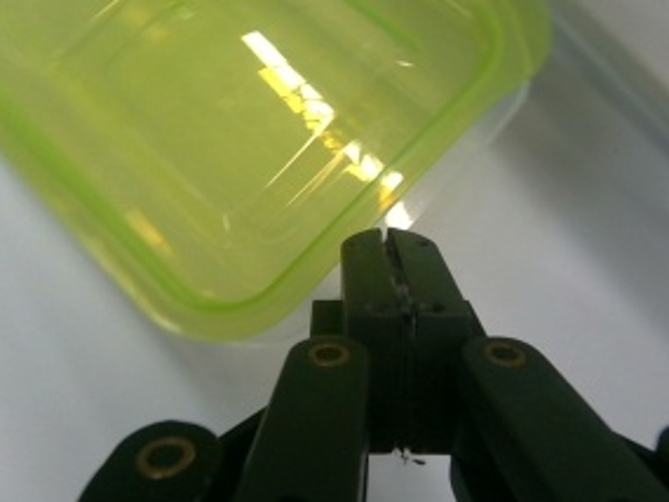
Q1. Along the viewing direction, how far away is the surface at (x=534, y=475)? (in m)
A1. Depth: 0.051 m.

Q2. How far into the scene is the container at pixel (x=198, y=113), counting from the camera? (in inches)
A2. 6.8 in.

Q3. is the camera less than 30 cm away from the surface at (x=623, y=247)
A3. yes

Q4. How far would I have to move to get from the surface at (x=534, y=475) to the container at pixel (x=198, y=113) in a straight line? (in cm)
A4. It's about 15.3 cm.

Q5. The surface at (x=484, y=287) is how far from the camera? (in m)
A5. Depth: 0.153 m.

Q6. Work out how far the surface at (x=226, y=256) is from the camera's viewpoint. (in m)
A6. Around 0.162 m.

